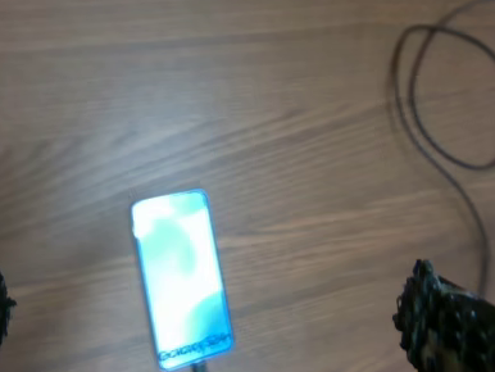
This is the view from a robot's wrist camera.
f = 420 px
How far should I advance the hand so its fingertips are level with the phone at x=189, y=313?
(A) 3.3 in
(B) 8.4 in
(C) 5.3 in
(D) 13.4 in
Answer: B
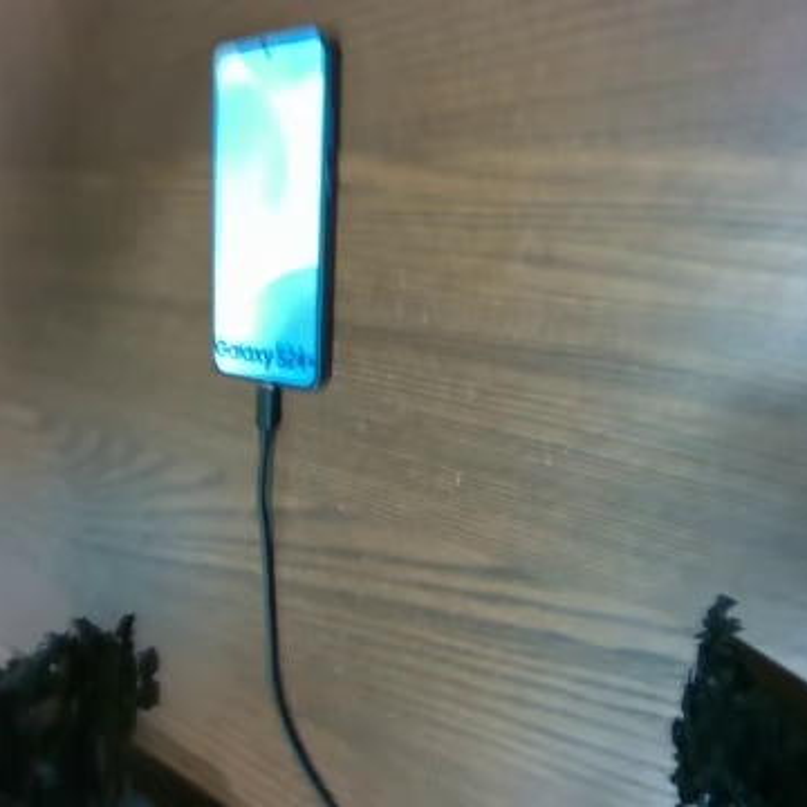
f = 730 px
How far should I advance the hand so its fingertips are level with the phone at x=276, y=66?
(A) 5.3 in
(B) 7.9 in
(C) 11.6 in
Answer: C
